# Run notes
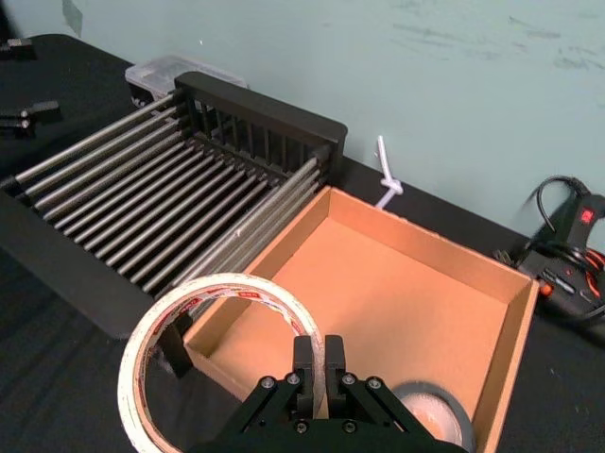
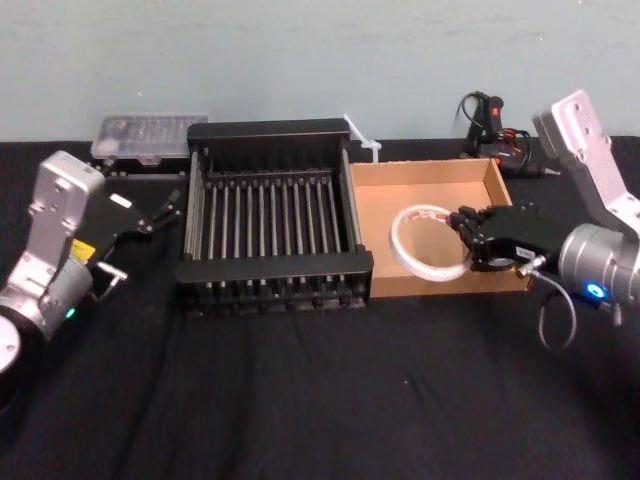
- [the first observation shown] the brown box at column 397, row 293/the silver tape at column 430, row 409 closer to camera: silver tape
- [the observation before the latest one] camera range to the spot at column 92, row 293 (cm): 22
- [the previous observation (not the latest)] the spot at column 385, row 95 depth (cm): 40
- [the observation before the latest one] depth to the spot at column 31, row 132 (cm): 31
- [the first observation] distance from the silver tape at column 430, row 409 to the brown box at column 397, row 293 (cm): 11
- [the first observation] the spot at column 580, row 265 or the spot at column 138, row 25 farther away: spot at column 138, row 25
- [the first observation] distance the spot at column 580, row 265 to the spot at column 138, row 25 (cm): 67
